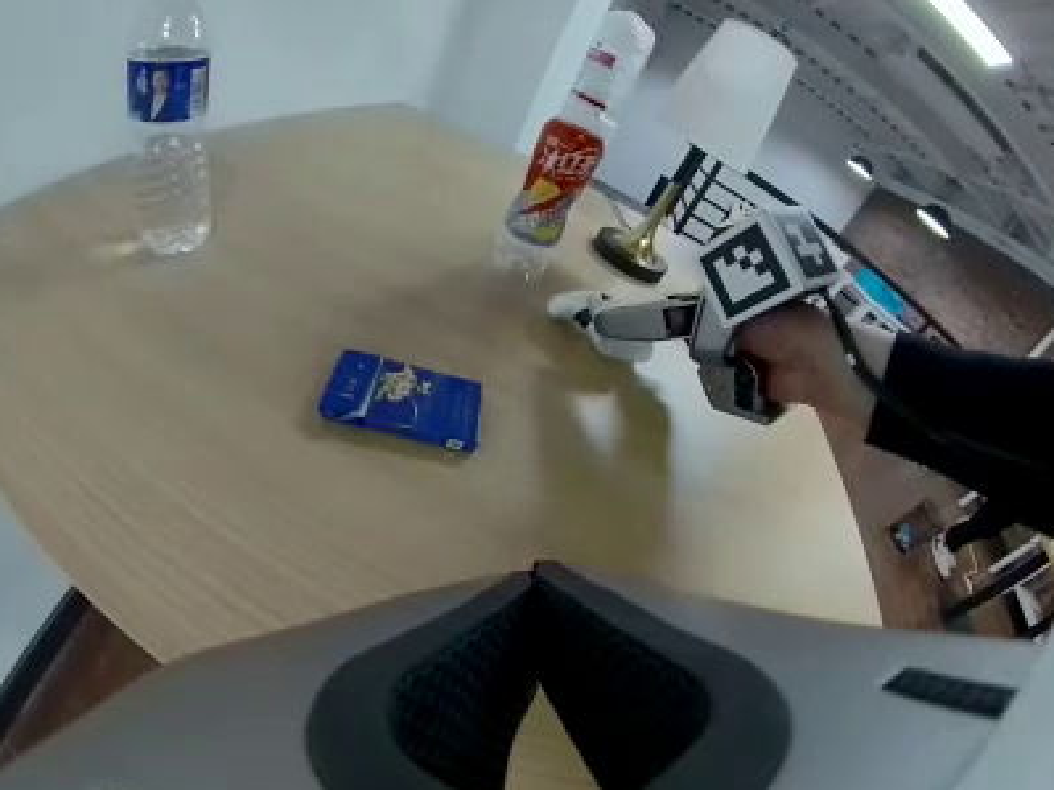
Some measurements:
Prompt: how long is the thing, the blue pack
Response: around 10.5 centimetres

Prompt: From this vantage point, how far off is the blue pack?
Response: Somewhere near 25.5 centimetres.

